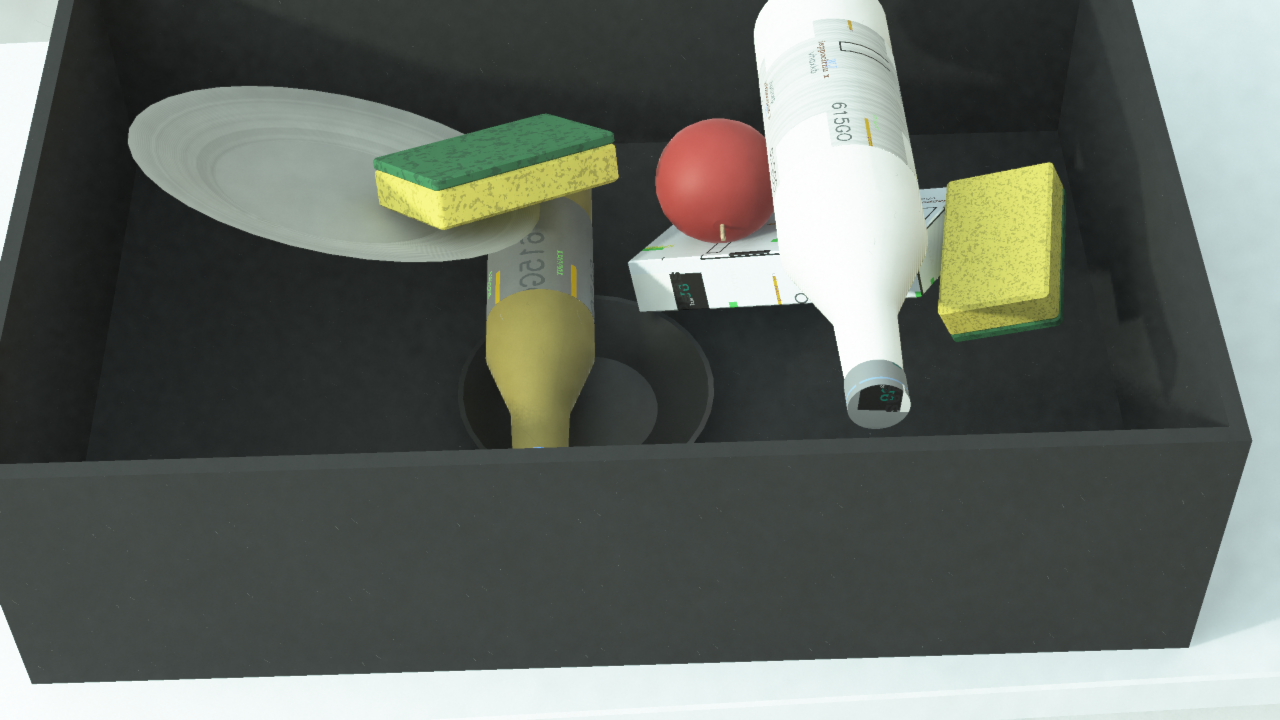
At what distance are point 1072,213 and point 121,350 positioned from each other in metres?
0.58

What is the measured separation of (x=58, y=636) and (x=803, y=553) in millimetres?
376

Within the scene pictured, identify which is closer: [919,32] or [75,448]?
[75,448]

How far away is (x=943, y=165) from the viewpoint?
4.565ft

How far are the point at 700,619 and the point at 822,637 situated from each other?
0.07 metres

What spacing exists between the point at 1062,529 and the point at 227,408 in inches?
19.01

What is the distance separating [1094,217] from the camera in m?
1.31

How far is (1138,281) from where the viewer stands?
1.21 m

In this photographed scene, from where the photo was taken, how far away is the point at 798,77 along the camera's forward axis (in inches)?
46.74

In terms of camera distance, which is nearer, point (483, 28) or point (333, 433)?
point (333, 433)

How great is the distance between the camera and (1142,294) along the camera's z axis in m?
1.20

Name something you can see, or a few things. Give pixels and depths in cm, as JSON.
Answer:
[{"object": "bottle", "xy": [543, 321], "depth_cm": 119.8}]

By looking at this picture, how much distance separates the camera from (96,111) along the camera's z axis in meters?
1.29

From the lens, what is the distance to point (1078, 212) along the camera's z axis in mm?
1355

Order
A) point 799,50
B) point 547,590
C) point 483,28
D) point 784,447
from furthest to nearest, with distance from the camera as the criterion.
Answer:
point 483,28 > point 799,50 > point 547,590 > point 784,447

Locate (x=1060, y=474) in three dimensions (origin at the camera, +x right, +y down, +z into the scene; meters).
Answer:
(0.197, 0.054, 1.042)

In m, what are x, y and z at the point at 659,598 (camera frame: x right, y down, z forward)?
(0.010, 0.119, 1.108)

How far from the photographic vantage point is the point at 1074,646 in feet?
3.78
